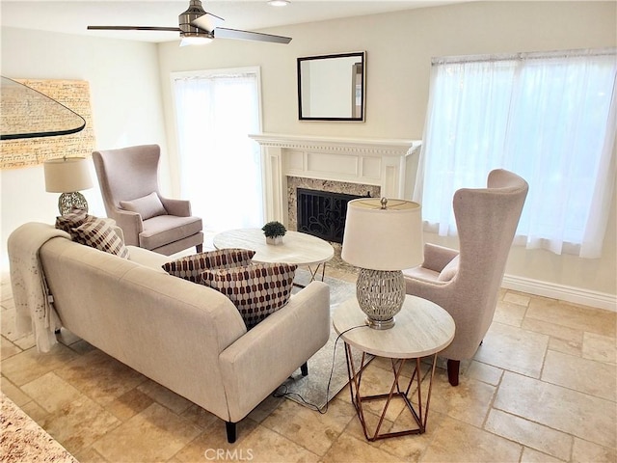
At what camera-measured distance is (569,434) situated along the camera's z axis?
224 cm

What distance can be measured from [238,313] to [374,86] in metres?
3.01

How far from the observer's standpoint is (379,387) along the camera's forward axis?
8.61 feet

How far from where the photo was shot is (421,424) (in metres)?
2.26

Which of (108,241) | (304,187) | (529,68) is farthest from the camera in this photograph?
(304,187)

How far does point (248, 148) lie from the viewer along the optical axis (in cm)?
543

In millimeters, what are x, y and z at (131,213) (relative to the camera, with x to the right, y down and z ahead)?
(-1755, -177, 4266)

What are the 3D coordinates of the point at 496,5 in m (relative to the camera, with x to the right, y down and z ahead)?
(1.53, -1.84, 3.50)

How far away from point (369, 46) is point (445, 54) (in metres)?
0.77

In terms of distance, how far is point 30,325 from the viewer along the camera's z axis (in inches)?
118

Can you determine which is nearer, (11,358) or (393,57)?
(11,358)

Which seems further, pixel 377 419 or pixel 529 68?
pixel 529 68

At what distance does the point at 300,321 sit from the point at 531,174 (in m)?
2.48

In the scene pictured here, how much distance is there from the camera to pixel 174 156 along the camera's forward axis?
6.23 meters

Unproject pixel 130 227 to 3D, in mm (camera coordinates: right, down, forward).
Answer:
(-1763, -43, 4262)

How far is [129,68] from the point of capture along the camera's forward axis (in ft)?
18.4

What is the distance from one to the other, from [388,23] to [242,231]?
2.39 meters

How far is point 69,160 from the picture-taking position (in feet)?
12.6

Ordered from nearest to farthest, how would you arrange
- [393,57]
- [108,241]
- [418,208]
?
1. [418,208]
2. [108,241]
3. [393,57]

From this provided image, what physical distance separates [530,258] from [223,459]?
121 inches

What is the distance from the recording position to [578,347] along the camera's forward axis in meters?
3.02

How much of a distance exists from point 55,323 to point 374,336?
2.21 m

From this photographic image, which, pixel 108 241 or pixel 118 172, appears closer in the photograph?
pixel 108 241
